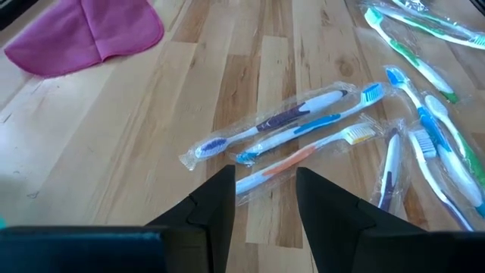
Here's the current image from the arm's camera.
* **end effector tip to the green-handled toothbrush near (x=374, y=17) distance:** 38 centimeters
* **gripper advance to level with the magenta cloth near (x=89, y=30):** 26 centimeters
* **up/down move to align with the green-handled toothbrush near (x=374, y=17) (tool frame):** 10 centimeters up
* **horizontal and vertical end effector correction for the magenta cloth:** 22 centimeters left and 8 centimeters up
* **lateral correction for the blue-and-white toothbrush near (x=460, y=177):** right
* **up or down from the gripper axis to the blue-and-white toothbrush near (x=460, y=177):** down
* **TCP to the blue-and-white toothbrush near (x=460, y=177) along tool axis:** 9 centimeters
